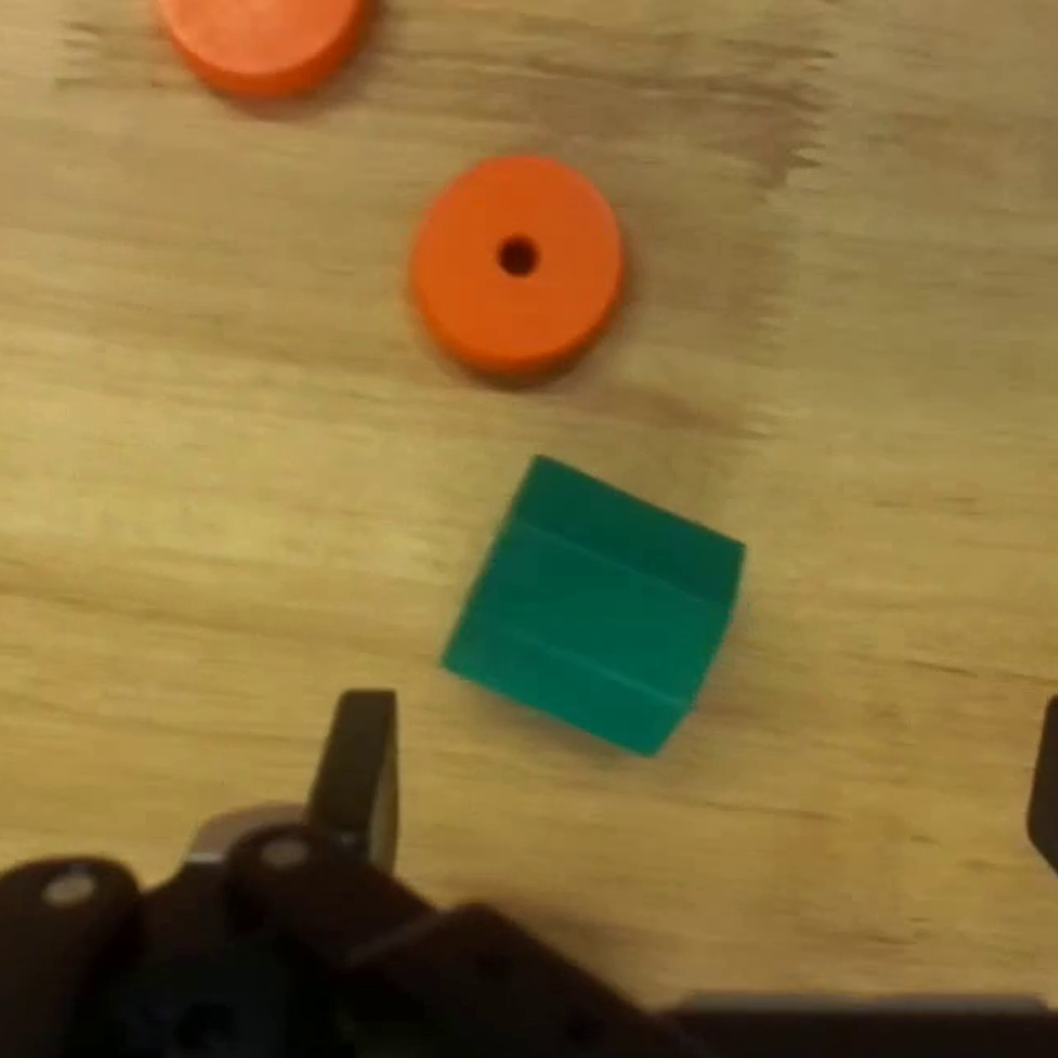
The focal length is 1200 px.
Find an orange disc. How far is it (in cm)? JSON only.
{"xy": [519, 247], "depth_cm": 20.8}
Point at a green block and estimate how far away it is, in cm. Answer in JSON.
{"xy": [597, 610], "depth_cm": 18.5}
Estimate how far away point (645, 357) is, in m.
0.215
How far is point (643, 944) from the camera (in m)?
0.221
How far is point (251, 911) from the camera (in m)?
0.110
